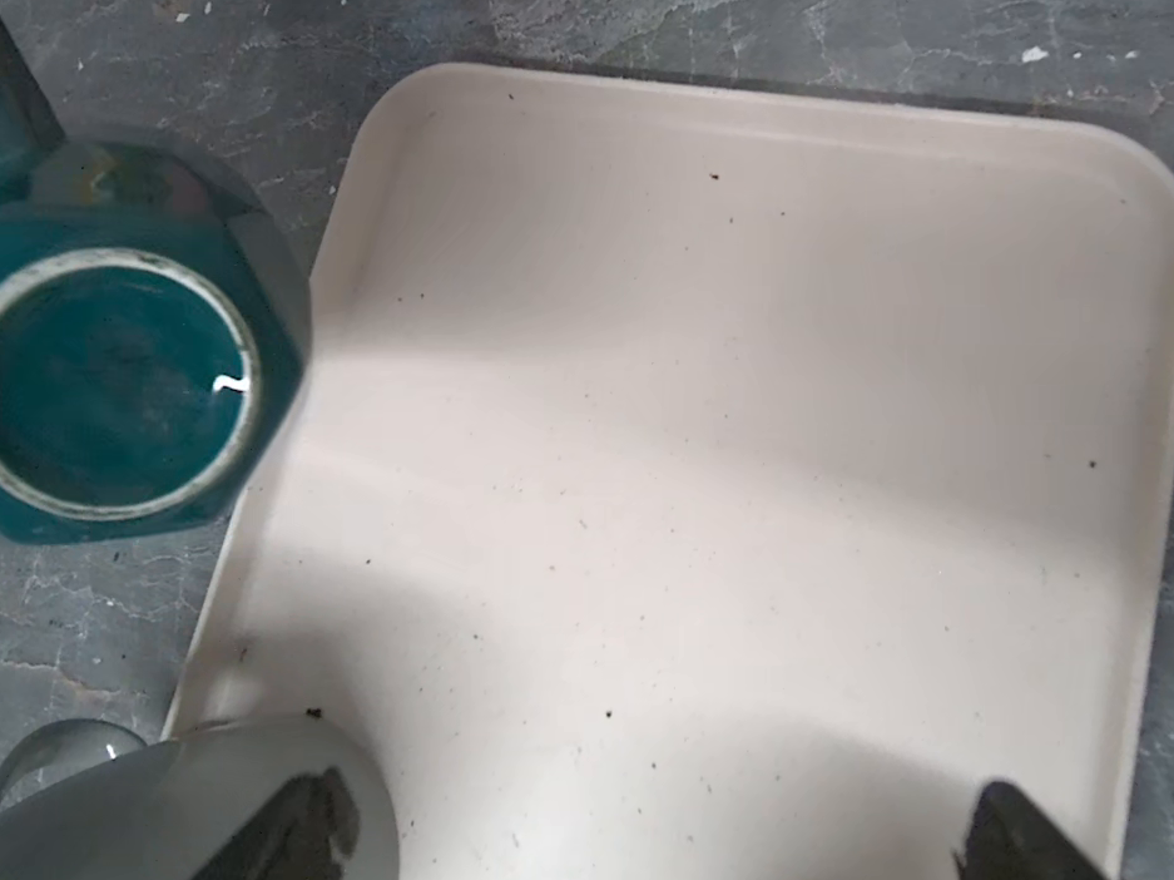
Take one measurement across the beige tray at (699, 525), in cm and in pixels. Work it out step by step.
Actual size ≈ 27.8 cm
Edges: (220, 559), (1148, 647)
Size in pixels = sqrt((1148 - 220)^2 + (647 - 559)^2) = 932 px
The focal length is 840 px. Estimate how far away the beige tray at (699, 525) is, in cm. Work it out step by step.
Depth = focal length * actual size / size in pixels = 840 * 27.8 / 932 = 25.1 cm
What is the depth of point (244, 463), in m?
0.18
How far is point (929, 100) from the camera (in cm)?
26.1
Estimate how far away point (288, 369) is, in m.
0.19
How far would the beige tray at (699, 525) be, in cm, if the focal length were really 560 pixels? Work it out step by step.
Depth = focal length * actual size / size in pixels = 560 * 27.8 / 932 = 16.7 cm
